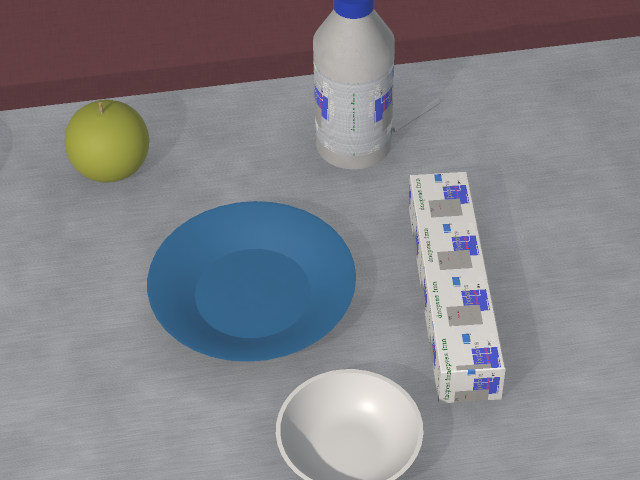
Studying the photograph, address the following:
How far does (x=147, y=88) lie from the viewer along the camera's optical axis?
2407mm

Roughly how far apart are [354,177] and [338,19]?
0.449 feet

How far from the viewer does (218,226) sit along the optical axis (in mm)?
1045

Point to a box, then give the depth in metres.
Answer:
(455,289), 0.973 metres

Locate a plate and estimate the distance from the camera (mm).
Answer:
(251, 281), 1023 mm

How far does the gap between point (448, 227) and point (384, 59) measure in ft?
0.435

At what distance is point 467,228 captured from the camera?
3.313 ft

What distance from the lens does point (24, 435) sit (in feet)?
3.091

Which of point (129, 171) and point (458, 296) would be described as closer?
point (458, 296)

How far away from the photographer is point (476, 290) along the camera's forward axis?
38.25 inches

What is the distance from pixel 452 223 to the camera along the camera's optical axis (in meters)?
1.013

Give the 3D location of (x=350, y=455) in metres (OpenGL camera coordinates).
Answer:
(0.020, -0.141, -0.922)

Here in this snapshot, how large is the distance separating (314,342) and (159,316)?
11.1cm

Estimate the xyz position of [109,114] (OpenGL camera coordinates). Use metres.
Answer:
(-0.159, 0.095, -1.062)

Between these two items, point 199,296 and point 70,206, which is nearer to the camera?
point 199,296

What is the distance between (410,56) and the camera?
2449mm

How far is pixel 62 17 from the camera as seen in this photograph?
2537mm

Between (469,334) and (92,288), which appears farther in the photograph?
(92,288)

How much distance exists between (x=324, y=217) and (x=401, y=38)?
4.788 ft
